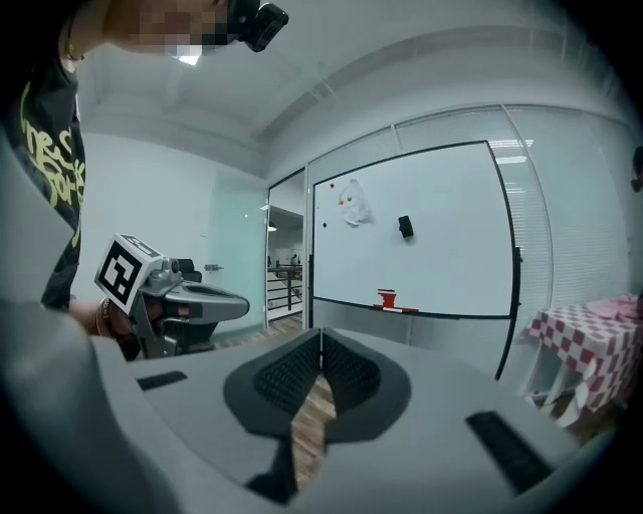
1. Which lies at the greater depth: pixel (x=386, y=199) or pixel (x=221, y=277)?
pixel (x=221, y=277)
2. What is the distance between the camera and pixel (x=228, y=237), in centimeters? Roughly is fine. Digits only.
189
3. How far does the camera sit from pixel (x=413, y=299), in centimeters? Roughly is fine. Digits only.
64
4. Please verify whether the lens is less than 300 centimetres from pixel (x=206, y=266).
yes
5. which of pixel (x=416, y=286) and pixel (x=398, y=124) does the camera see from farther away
pixel (x=398, y=124)
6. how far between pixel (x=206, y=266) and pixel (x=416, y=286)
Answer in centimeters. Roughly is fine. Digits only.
214
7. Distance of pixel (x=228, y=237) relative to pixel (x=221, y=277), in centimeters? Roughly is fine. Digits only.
55
